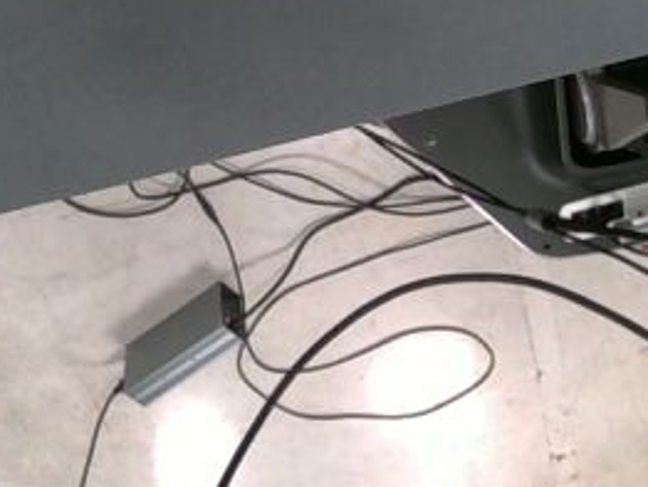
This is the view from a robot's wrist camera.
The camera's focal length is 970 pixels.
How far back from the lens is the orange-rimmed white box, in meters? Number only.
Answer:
no orange-rimmed white box in this image
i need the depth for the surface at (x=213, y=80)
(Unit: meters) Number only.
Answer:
0.28
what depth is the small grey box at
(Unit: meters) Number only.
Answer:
1.52
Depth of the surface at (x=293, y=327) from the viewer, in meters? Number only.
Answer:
1.61
